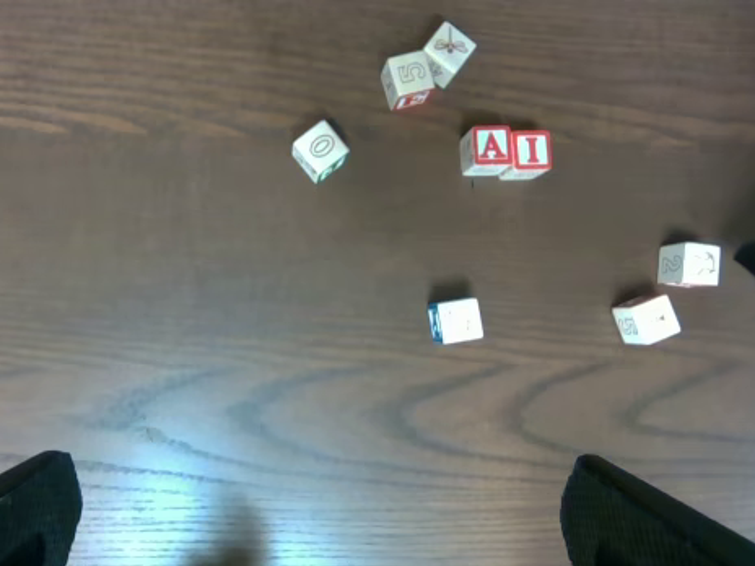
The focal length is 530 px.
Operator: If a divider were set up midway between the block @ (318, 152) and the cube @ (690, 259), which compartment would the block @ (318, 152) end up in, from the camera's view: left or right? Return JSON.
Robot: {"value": "left"}
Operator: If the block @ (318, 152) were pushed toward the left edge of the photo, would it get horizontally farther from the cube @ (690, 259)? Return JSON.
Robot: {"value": "yes"}
